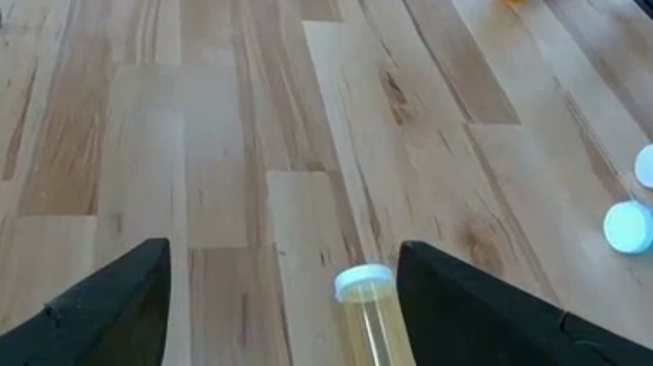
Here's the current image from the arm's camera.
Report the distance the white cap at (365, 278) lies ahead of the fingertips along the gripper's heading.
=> 11.6 centimeters
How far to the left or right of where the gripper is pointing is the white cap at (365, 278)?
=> right: 4.2 centimeters
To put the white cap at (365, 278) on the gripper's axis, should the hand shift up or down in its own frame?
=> down
